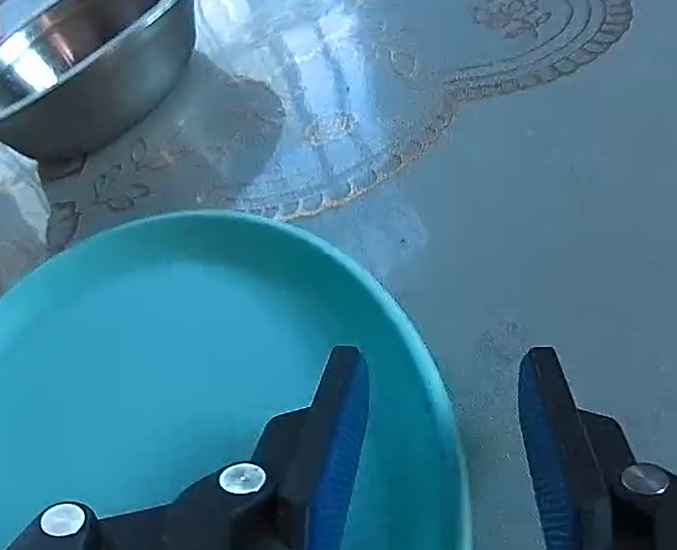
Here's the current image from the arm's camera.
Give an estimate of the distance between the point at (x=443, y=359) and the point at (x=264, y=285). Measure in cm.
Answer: 6.0 cm
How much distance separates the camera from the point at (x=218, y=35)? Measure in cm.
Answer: 32.3 cm
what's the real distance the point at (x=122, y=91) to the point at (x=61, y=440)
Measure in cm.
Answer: 16.0 cm
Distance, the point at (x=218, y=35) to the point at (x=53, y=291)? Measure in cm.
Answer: 18.5 cm
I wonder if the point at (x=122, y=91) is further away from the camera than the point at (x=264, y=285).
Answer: yep
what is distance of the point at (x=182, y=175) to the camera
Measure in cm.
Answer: 24.3 cm
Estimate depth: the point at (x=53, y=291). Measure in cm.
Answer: 21.1 cm
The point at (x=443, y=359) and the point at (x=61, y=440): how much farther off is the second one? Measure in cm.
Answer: 2.3 cm
